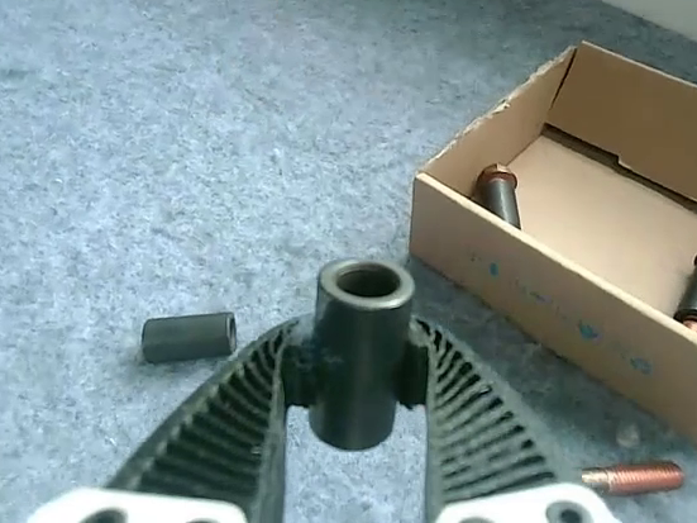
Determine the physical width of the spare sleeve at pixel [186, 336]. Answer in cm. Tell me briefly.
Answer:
The real-world width of the spare sleeve at pixel [186, 336] is close to 1.8 cm.
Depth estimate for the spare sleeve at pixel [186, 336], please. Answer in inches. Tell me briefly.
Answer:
From the lens, the spare sleeve at pixel [186, 336] is about 9.0 in away.
